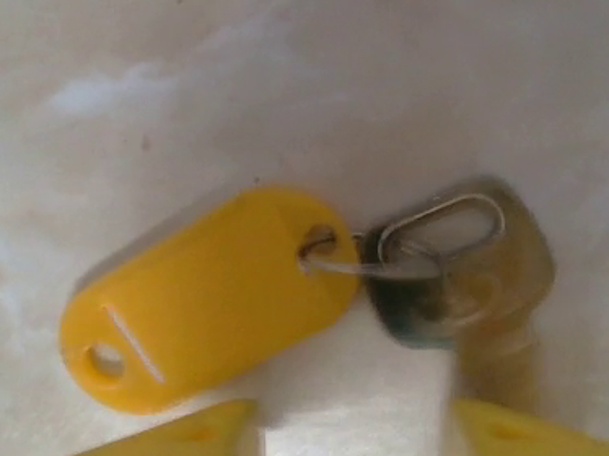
So that the arms' paths don't cross, which object should the left-hand arm in the image handle, the yellow plastic tag at 212,297 or the keys at 455,271?
Options: the yellow plastic tag | the keys
the yellow plastic tag

Suppose a half-photo thumbnail must exclude the yellow plastic tag at 212,297. Which half, left or right, should it show?
Options: right | left
right

